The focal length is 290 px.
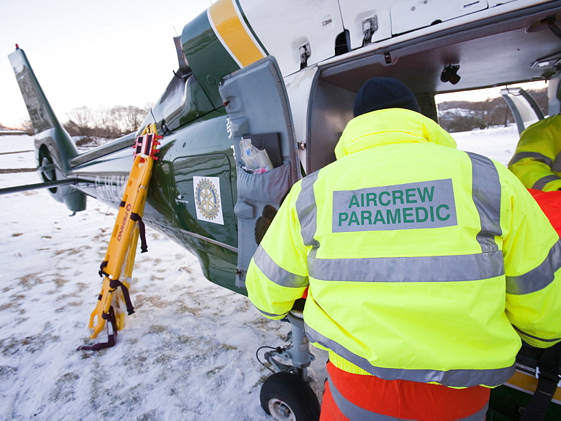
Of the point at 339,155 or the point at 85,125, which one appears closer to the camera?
the point at 339,155

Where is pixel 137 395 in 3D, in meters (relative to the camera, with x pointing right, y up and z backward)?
(-1.05, -1.36, -2.20)

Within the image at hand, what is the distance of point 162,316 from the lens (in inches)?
124

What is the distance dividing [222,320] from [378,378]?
2.35 metres

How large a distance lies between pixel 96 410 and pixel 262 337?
1.30 meters

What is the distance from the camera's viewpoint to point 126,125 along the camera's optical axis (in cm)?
2569

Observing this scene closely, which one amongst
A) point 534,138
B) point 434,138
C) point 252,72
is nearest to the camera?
point 434,138

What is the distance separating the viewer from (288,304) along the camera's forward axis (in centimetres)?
121

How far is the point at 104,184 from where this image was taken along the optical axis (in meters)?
3.63

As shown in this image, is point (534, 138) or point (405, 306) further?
point (534, 138)

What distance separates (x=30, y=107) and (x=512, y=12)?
5.89 metres

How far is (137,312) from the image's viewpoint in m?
3.25

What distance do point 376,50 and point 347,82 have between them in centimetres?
79

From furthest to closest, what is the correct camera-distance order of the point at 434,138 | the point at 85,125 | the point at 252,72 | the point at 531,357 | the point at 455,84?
the point at 85,125 → the point at 455,84 → the point at 252,72 → the point at 531,357 → the point at 434,138

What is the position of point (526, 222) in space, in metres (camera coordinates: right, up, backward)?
(0.70, -0.03, -0.80)

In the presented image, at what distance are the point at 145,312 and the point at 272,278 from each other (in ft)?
8.89

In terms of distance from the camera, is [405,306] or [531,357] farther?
[531,357]

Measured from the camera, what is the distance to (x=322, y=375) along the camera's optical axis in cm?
225

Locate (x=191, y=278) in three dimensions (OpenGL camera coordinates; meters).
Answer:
(-1.19, -0.90, -3.95)

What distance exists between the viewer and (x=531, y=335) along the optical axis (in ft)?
2.96

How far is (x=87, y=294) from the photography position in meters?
3.76

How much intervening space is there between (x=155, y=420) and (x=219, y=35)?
2.62m

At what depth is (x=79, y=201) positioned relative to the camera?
15.5 ft
